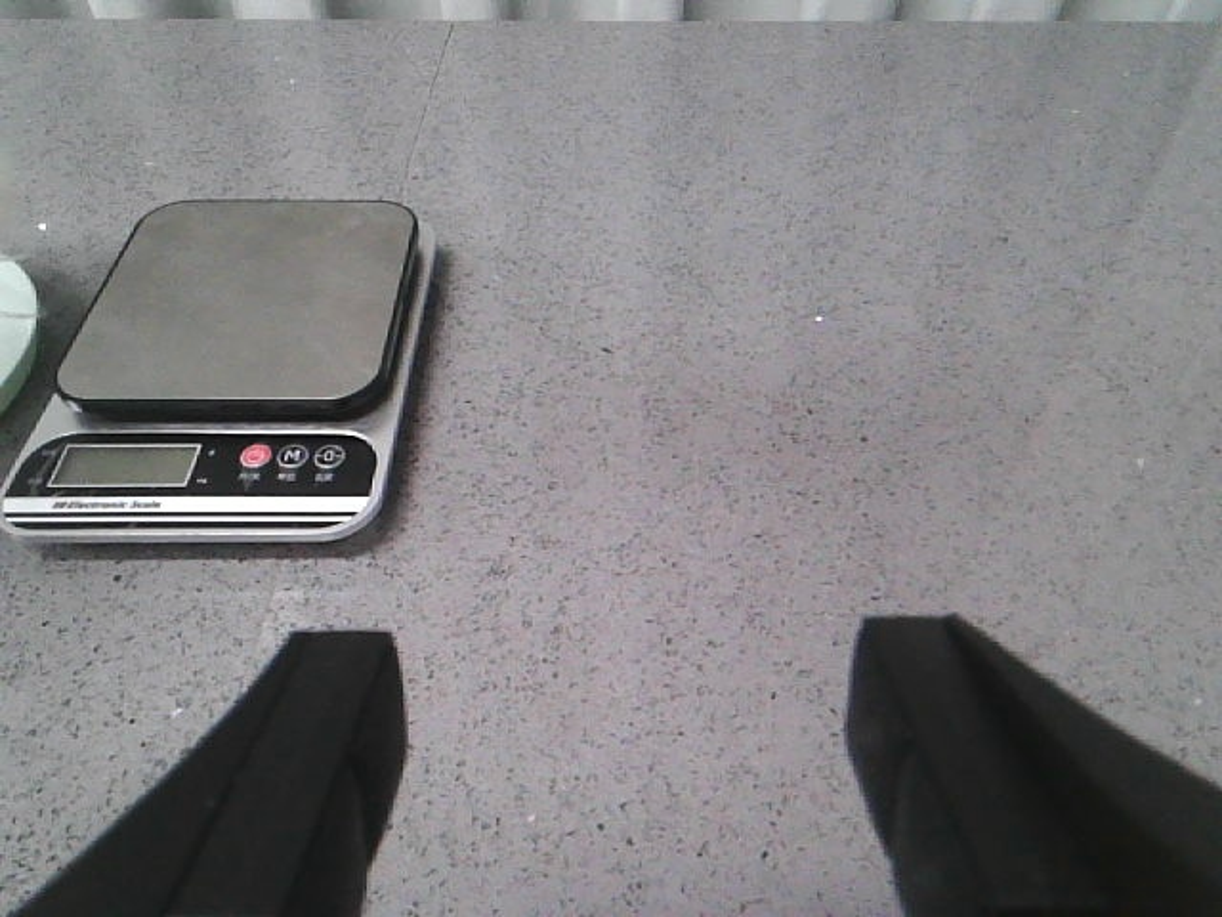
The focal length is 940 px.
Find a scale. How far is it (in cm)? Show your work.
Position in the image: (226, 405)
Edge pixels: (58, 371), (411, 371)
Apparent size = 411 - 58 = 353 px
Physical size ≈ 14.2 cm
Distance from the camera = focal length × physical size / apparent size = 940 × 14.2 / 353 = 37.8 cm
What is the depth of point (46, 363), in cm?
44.5
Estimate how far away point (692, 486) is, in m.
0.396
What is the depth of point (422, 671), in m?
0.337
